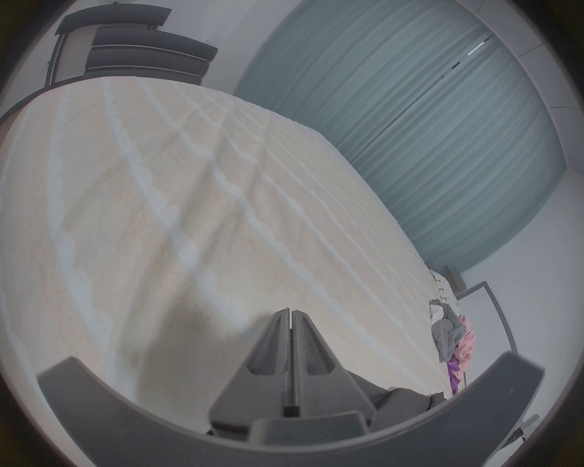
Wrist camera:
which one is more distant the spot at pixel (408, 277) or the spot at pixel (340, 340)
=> spot at pixel (408, 277)
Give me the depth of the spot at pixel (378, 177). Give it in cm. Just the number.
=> 128.0
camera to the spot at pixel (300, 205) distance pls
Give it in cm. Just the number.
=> 23.5
